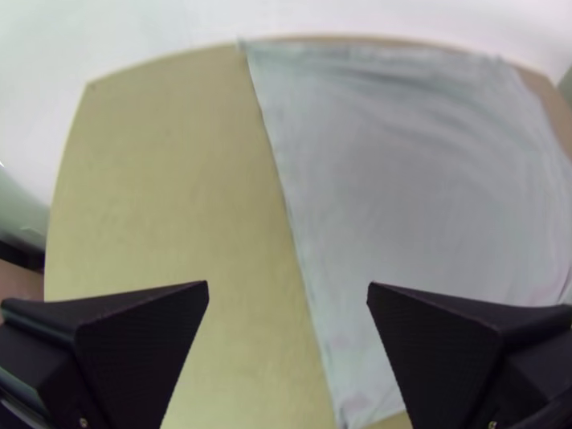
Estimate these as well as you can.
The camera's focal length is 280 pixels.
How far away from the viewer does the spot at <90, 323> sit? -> Around 42 mm.
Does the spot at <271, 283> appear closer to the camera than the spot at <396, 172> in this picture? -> Yes.
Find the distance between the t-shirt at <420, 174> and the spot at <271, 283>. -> Around 215 mm.
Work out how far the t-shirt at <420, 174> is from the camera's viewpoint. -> Around 305 mm.
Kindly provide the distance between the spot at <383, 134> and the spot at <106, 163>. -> Around 360 mm.
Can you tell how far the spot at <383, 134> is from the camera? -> Around 325 mm.
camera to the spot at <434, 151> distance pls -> Around 318 mm.
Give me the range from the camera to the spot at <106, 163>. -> Around 304 mm.
